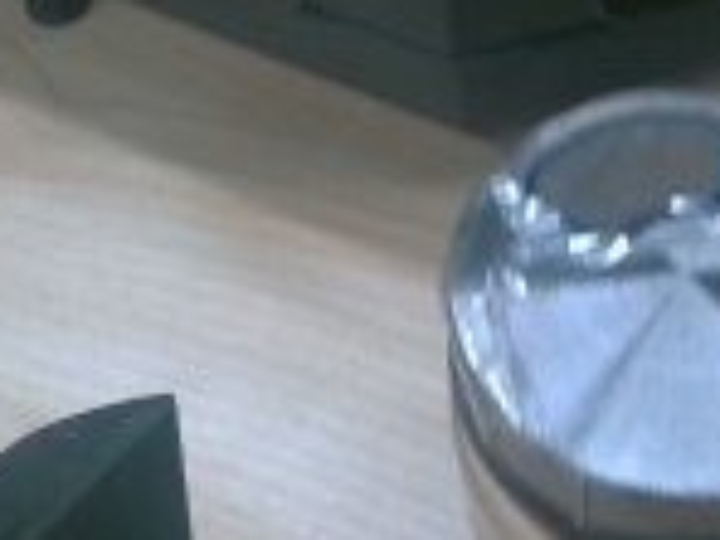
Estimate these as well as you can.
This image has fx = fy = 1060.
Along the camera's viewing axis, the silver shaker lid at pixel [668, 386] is 108 mm out.
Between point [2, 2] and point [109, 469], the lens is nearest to point [109, 469].
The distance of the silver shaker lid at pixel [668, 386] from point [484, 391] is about 20 mm.
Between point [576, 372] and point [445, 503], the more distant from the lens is point [445, 503].
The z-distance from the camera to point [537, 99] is 231 mm.
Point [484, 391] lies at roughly 113 mm from the camera.
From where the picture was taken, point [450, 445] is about 223 mm away.
